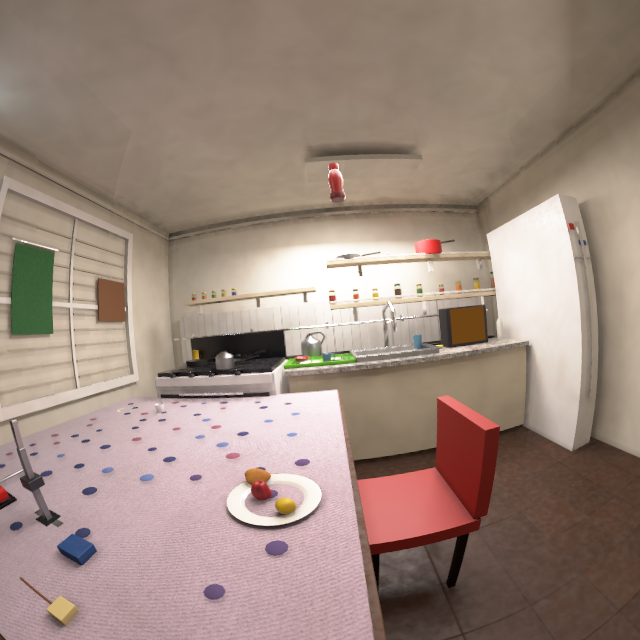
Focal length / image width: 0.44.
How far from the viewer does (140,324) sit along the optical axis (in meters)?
2.689

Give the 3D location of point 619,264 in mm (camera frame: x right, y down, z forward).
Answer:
(2281, -423, 1200)

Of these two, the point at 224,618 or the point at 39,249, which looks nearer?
the point at 224,618

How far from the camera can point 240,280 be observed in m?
3.354

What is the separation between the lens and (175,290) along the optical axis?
3.376m

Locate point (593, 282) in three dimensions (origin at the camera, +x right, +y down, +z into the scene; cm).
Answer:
(218.4, -29.9, 144.4)

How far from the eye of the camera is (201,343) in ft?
9.052

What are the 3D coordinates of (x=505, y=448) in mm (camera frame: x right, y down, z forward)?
(1624, 1125, 1881)

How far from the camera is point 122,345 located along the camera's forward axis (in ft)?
7.657

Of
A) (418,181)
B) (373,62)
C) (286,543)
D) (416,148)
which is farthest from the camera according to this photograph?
(418,181)

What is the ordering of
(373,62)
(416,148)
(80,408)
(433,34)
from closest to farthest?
(433,34), (373,62), (80,408), (416,148)

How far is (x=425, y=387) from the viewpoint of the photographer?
216.6cm

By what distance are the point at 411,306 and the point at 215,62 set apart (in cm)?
307.4

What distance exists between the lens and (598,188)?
1.234 meters

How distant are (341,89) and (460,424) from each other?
1.939m

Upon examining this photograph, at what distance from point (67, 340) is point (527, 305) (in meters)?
4.051

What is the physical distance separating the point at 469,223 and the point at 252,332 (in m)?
3.142

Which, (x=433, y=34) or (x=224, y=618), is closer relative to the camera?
(x=224, y=618)

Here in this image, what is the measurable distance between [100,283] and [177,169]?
49.40 inches

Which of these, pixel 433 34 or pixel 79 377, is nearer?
pixel 433 34

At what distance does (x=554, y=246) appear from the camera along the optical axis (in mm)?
1650

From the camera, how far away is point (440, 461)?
1100 millimetres

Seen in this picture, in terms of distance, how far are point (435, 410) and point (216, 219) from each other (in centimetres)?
329.1
